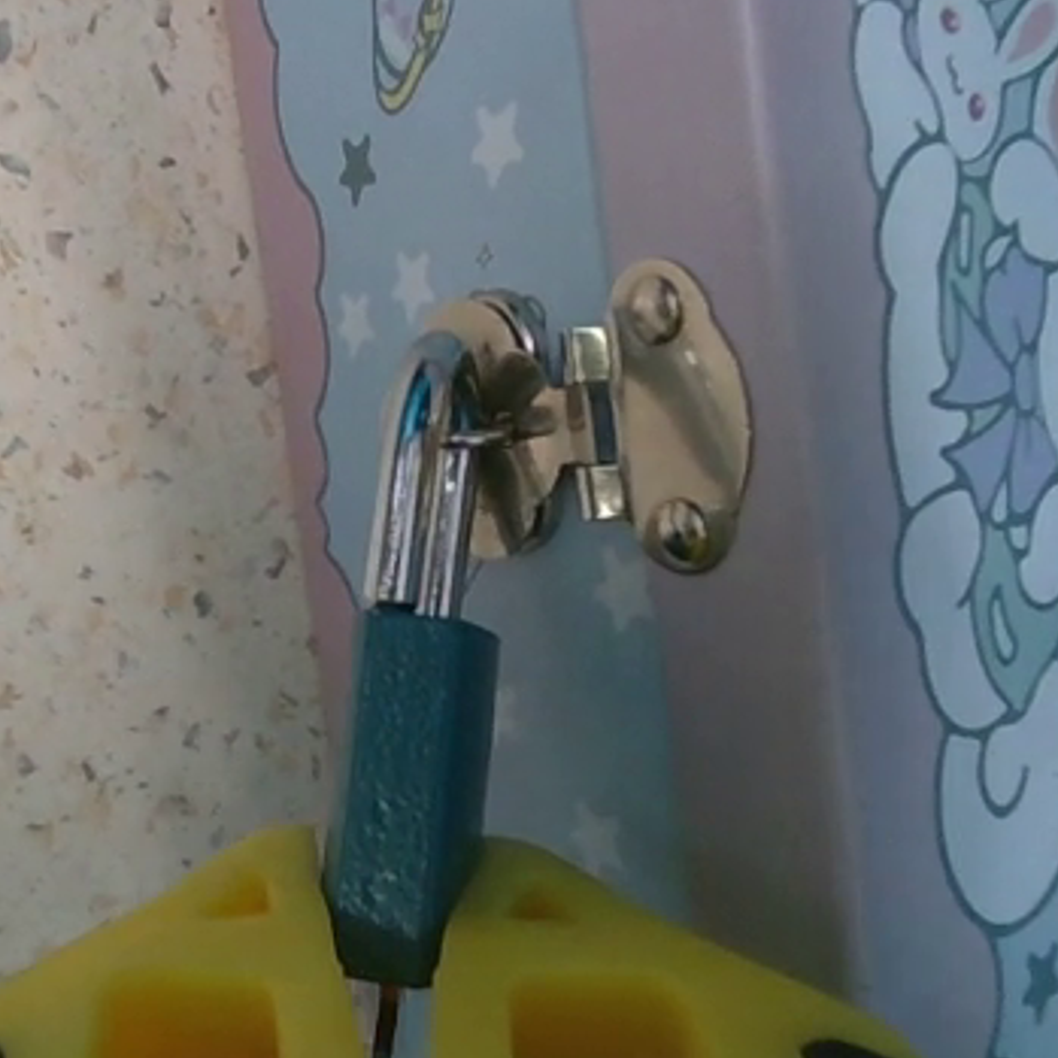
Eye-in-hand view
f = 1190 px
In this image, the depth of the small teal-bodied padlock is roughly 79 mm.
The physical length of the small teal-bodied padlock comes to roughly 46 mm.
